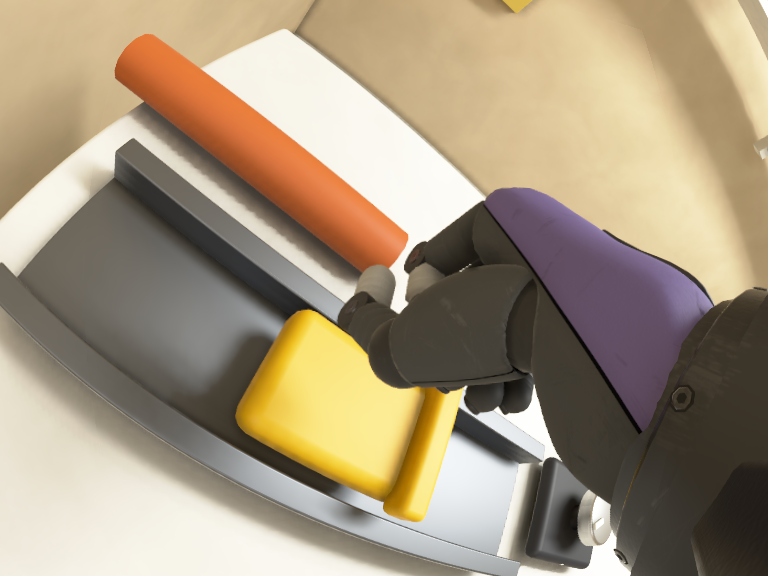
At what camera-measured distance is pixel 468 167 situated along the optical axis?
182.3 centimetres

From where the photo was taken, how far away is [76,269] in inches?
7.84

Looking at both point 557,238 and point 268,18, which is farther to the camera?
point 268,18

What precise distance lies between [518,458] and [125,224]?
42.4 centimetres

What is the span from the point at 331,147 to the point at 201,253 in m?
0.213

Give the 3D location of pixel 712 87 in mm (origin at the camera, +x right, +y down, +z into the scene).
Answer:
(1378, -841, 1018)

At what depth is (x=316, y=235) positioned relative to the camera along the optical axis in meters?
0.331

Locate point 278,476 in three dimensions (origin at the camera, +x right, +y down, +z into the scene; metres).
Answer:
(-0.064, 0.114, 0.207)

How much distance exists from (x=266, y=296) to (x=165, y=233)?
3.60 inches

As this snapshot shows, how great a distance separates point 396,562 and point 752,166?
82.77 inches

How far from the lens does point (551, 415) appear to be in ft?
0.216

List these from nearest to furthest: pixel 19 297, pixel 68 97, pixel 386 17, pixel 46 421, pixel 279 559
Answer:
1. pixel 19 297
2. pixel 46 421
3. pixel 279 559
4. pixel 68 97
5. pixel 386 17

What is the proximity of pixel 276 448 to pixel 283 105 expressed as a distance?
0.357 m

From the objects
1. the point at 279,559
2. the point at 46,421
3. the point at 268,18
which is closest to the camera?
the point at 46,421

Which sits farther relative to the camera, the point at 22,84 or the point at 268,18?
the point at 268,18

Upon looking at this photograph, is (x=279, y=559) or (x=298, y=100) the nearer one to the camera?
(x=279, y=559)

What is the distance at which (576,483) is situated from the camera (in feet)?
1.333

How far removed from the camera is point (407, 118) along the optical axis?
1729mm

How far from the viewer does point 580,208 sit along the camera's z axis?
174.6cm

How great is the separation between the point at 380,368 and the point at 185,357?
179mm

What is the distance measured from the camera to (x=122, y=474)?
18.8 cm

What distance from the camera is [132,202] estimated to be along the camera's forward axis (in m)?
0.239

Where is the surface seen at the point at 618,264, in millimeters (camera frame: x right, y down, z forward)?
(44, -4, 63)
